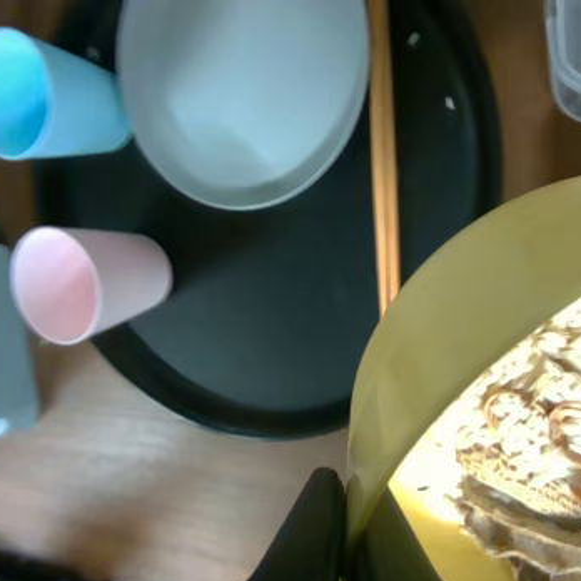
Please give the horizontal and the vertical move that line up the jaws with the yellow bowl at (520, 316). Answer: 0.9in right, then 1.6in up
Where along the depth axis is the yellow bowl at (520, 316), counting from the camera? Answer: around 2.8in
